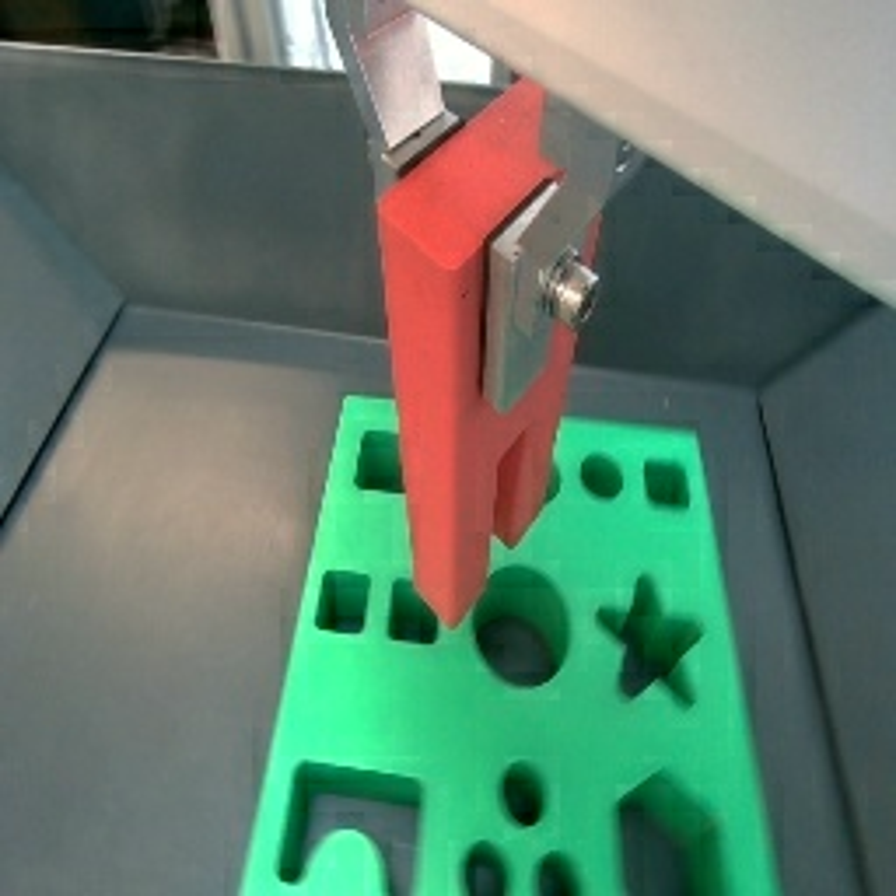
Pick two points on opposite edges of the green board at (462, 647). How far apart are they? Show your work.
Actual size ≈ 22.6 cm
Endpoints: (295, 647), (733, 647)
Size in the image = 733 - 295 = 438 px
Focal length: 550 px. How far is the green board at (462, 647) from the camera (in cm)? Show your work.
Distance from the camera = focal length × actual size / size in the image = 550 × 22.6 / 438 = 28.4 cm
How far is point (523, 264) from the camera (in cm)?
11.0
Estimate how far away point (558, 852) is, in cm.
24.0
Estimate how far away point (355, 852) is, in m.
0.238
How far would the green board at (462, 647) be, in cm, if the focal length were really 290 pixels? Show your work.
Distance from the camera = focal length × actual size / size in the image = 290 × 22.6 / 438 = 15.0 cm
